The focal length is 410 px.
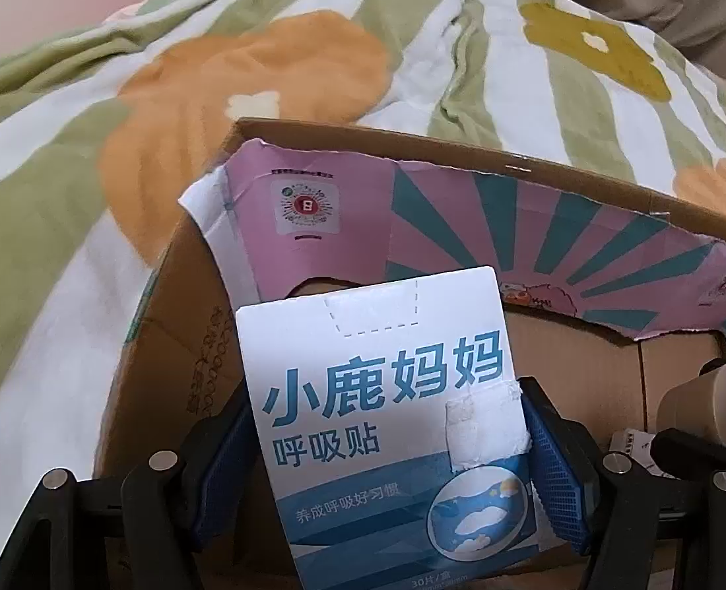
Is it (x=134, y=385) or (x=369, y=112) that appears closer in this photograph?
(x=134, y=385)

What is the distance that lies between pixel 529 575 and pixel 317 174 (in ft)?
0.632

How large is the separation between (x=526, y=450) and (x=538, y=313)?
140mm

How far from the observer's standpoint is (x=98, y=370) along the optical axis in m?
0.163

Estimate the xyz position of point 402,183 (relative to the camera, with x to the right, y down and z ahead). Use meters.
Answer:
(0.015, -0.043, 0.152)

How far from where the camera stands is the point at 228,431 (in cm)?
8.5

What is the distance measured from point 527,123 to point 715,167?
0.248 m

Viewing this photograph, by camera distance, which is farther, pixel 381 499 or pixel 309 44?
pixel 309 44

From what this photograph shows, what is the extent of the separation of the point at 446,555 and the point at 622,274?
151mm

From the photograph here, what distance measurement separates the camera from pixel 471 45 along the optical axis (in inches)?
15.06

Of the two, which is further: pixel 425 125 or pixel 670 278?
pixel 425 125

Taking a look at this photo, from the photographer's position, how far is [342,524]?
84 millimetres

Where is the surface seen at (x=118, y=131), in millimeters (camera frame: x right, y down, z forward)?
(-160, -102, 212)

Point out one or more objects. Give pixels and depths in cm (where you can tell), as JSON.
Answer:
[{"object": "flowered blanket", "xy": [30, 171]}, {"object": "open cardboard box", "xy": [523, 164], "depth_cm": 13.7}]

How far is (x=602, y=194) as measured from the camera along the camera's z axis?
0.450 ft

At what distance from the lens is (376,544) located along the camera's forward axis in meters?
0.084

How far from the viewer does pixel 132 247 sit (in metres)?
0.197

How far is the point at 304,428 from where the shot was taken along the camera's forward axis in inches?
3.36
